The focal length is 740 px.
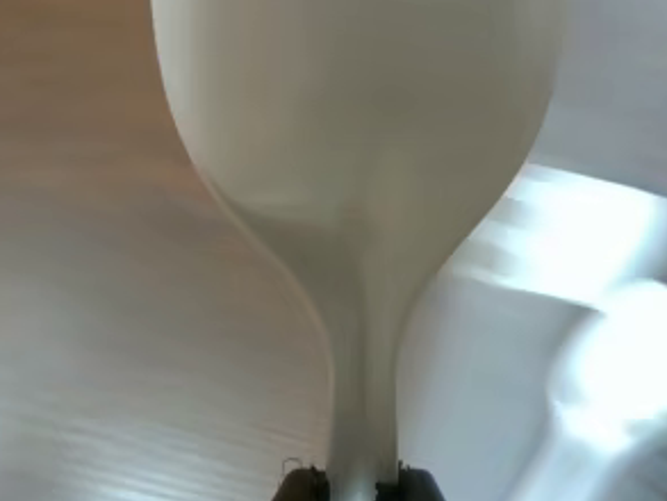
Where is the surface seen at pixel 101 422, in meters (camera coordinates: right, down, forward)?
(-0.079, 0.058, 0.253)

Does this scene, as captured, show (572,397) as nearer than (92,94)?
No

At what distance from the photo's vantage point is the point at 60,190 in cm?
23.7

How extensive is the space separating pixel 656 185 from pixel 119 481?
223 millimetres

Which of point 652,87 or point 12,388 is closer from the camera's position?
point 12,388

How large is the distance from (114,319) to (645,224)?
0.20 meters

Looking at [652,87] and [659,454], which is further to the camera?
[659,454]

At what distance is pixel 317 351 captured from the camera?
26.5 cm

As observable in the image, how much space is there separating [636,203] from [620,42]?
0.06 m

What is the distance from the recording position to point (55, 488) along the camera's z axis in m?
0.25

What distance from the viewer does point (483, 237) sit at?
0.27 m

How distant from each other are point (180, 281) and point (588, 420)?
0.547 ft

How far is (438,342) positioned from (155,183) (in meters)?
0.12

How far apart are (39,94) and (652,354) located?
0.24 m

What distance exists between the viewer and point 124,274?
0.806ft

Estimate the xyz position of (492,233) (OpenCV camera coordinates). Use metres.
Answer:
(0.058, -0.006, 0.267)

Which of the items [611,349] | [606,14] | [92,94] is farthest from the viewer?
[611,349]

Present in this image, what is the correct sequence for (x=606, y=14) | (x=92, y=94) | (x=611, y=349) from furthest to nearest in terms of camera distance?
(x=611, y=349)
(x=606, y=14)
(x=92, y=94)

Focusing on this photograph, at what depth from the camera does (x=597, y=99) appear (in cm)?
26.6

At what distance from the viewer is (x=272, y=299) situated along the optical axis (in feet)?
0.84

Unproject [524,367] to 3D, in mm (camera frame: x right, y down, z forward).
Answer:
(73, 45, 279)

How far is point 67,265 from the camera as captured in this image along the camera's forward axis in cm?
24.1

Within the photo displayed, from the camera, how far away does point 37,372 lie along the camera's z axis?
0.24m
